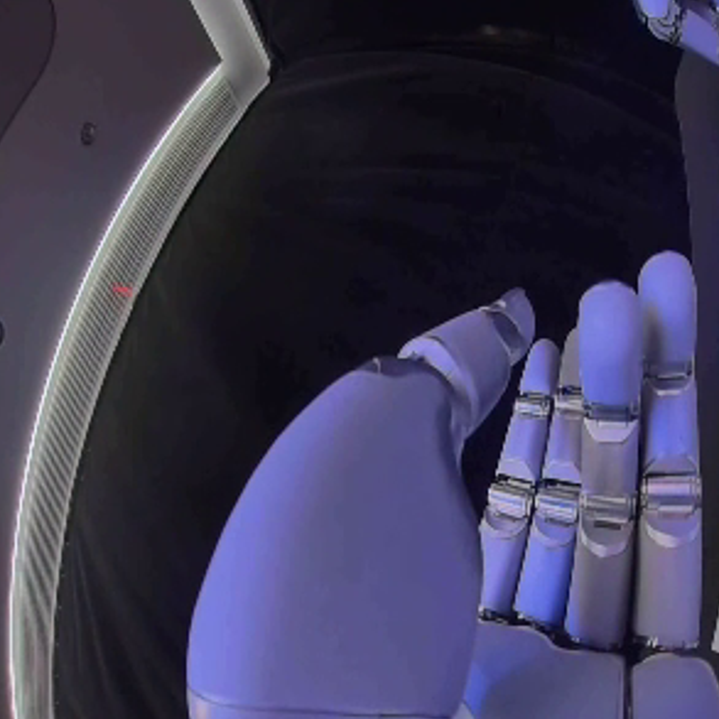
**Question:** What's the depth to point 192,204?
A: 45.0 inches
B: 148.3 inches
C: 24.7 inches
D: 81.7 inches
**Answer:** A

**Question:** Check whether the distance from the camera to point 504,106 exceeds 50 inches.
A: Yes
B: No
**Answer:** B

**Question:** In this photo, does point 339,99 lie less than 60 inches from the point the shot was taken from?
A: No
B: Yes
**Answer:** B

